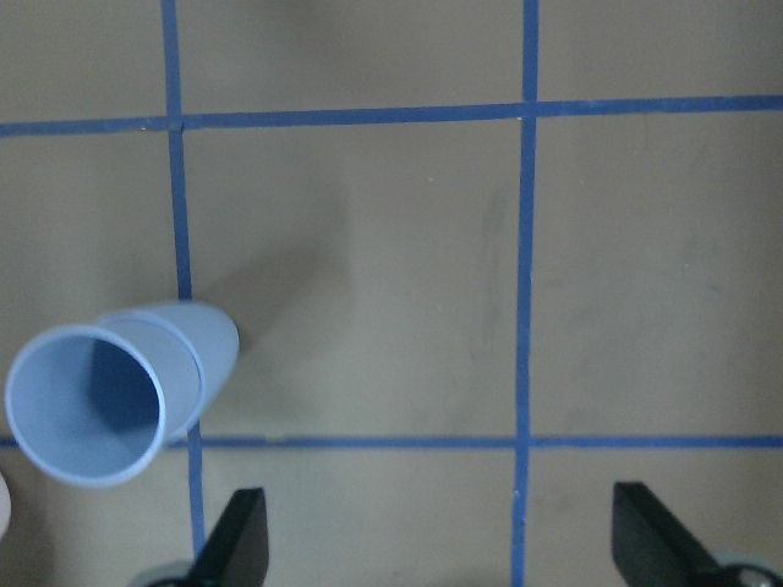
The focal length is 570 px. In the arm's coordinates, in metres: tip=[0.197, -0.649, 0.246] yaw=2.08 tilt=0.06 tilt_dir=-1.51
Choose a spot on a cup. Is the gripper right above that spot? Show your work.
Cup: pixel (102, 391)
Where the gripper would land: (429, 343)
Gap right in the image ≈ -0.194 m
Gap up in the image ≈ -0.012 m
Image right, in the arm's axes = (cos(yaw), sin(yaw)) = (cos(2.08), sin(2.08)) = (-0.487, 0.873)
Image up, in the arm's axes = (-sin(yaw), cos(yaw)) = (-0.873, -0.487)
Move = gap right × image right + gap up × image up = -0.194 × (-0.487, 0.873) + (-0.012) × (-0.873, -0.487) = (0.105, -0.164) m
Goal = tip + move = (0.197, -0.649) + (0.105, -0.164) = (0.302, -0.813) m
Distance to move = √(0.105² + (-0.164)²) = 0.195 m
Lined up (within 0.02 m)? 0.195 ≥ 0.02, so no
